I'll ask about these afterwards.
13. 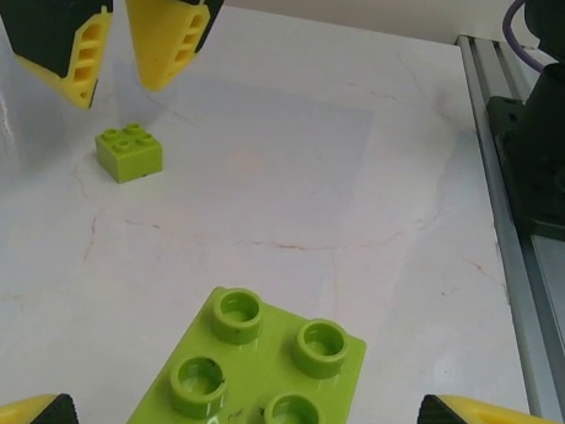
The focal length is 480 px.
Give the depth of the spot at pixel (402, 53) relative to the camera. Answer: 560 millimetres
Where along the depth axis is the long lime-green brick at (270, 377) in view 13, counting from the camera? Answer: 87 millimetres
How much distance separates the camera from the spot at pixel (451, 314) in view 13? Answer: 249 millimetres
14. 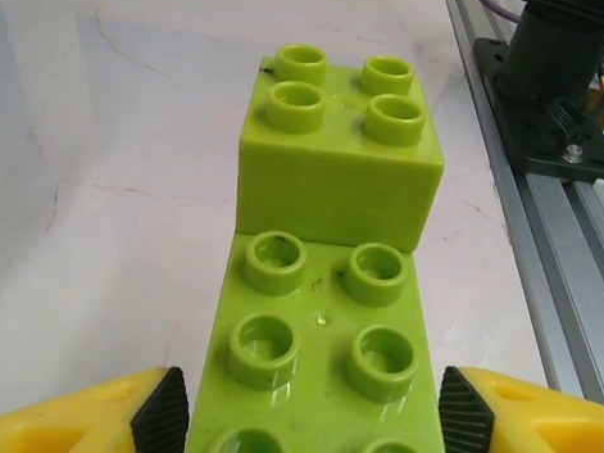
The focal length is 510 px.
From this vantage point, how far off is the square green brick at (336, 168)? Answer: 79 millimetres
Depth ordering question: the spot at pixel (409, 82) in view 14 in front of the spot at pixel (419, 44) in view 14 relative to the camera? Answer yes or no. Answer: yes
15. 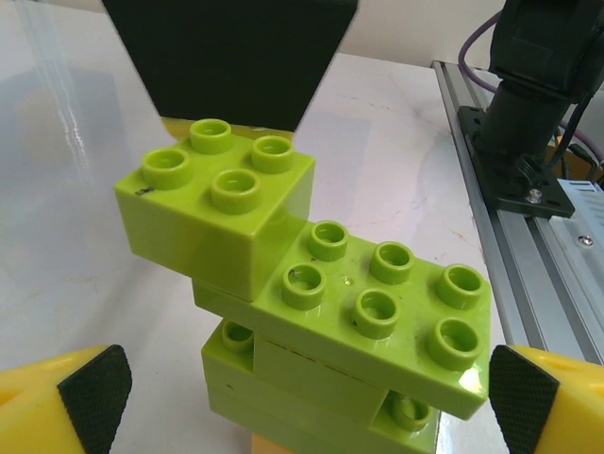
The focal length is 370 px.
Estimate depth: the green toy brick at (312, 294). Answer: 76 millimetres
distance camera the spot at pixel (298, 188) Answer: 82 millimetres
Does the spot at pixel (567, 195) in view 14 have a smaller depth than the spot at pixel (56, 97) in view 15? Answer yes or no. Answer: yes
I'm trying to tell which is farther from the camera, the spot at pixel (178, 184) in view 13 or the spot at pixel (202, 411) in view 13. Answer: the spot at pixel (178, 184) in view 13
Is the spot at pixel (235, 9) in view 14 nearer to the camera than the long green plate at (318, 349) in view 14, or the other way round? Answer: the long green plate at (318, 349) in view 14
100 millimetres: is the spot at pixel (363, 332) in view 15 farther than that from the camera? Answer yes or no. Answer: no
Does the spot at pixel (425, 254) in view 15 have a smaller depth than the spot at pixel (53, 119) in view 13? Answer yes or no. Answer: yes
